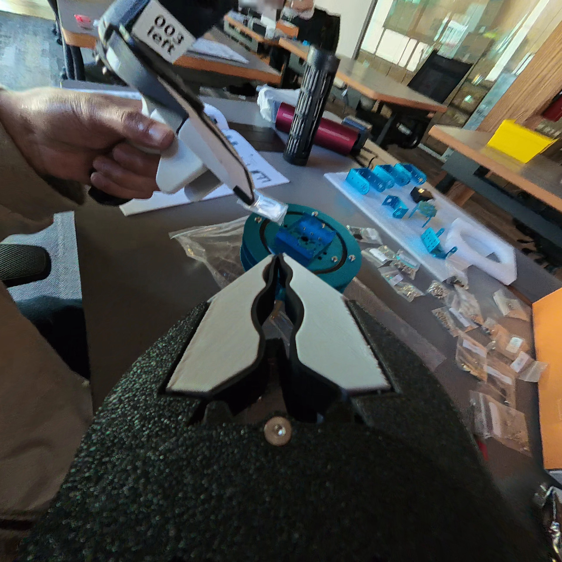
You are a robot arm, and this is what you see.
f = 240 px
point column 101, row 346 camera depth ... 20.0 centimetres
